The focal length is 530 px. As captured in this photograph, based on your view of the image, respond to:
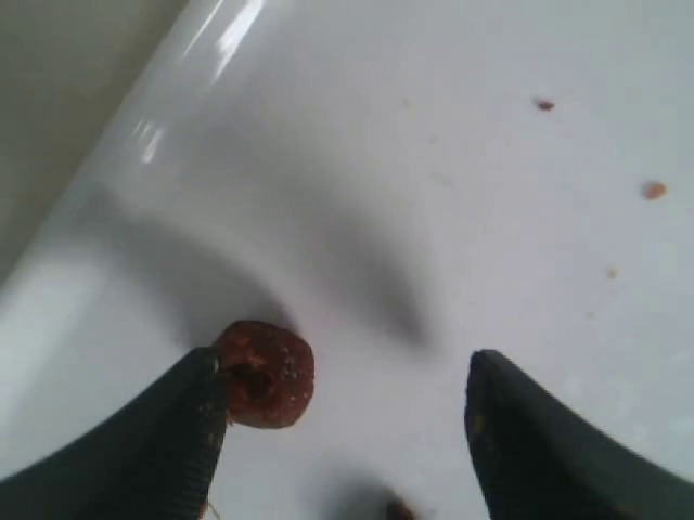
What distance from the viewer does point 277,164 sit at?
14.3 centimetres

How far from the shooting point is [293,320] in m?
0.146

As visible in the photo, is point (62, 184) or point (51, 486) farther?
point (62, 184)

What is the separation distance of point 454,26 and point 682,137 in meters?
0.060

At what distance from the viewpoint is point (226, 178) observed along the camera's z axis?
5.73 inches

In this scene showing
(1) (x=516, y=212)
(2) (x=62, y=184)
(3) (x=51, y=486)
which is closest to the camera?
(3) (x=51, y=486)

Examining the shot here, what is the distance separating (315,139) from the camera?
14.1 cm

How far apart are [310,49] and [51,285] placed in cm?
9.7

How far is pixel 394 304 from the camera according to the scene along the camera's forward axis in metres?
0.141

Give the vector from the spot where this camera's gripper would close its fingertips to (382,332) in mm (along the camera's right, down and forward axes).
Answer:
(10, -7, 22)

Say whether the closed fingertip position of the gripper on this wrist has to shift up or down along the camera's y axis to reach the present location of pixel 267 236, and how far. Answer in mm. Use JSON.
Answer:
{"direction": "up", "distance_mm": 32}

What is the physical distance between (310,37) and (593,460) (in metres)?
0.114

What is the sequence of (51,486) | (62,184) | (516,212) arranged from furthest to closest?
(62,184), (516,212), (51,486)

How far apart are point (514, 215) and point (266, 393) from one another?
0.250ft

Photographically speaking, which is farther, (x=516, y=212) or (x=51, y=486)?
(x=516, y=212)

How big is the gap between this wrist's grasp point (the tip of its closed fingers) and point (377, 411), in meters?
0.030

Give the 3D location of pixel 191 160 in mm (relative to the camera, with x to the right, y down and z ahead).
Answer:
(-42, -21, 146)

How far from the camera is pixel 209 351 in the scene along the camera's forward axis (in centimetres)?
11.4

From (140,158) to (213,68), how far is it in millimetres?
31

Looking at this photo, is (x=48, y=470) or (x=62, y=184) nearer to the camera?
(x=48, y=470)

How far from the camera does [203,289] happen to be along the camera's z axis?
149 millimetres

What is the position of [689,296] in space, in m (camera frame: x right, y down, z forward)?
(0.083, 0.014, 0.131)

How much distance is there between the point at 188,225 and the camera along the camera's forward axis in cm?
14.8

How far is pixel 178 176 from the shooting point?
147 millimetres

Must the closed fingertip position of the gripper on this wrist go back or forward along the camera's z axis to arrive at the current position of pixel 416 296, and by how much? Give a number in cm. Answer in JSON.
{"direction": "forward", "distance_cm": 2.0}

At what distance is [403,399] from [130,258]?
8.5 centimetres

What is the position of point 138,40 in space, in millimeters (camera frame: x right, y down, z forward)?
(-57, -55, 149)
